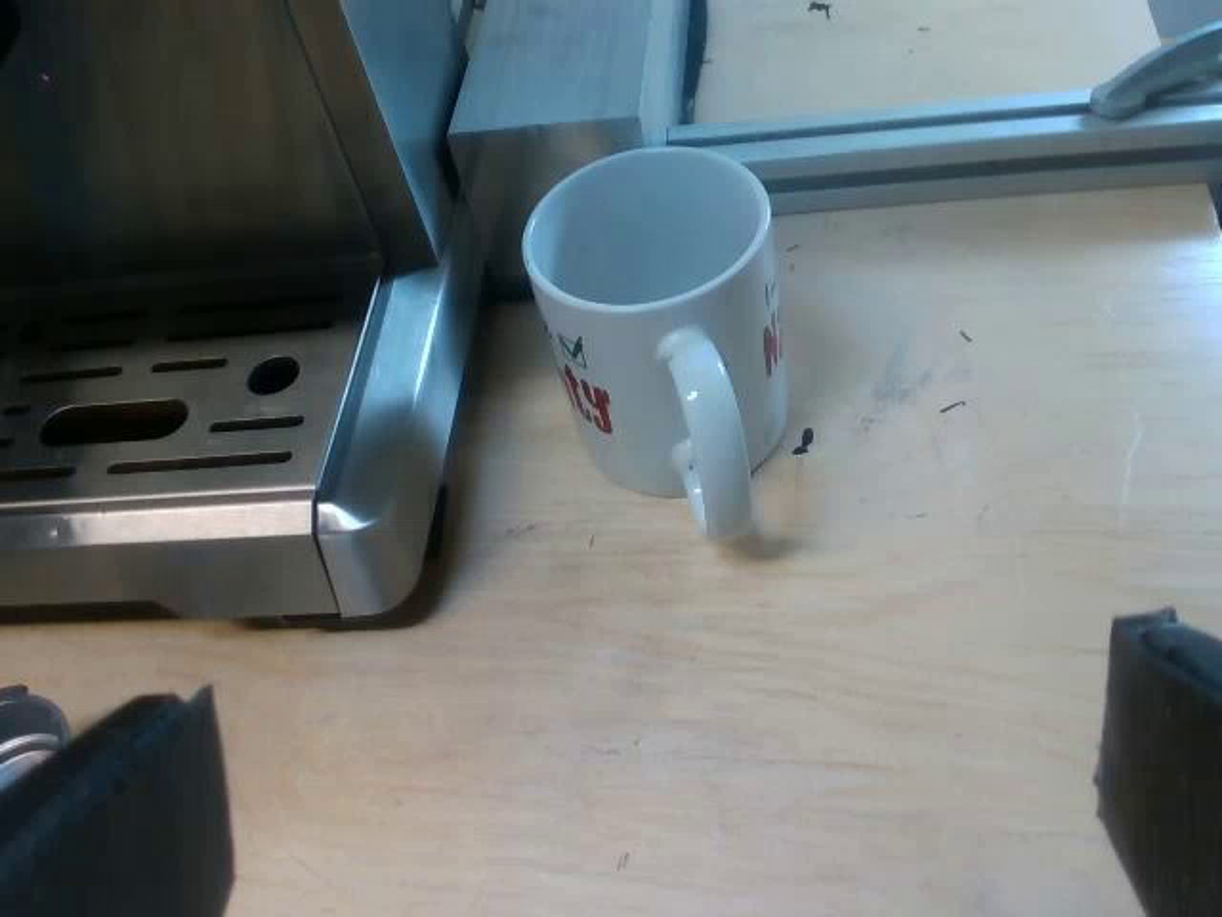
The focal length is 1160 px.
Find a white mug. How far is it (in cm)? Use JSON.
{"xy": [657, 316], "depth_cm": 35.0}
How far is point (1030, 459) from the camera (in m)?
0.409
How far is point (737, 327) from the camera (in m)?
0.368
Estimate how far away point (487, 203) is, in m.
0.474
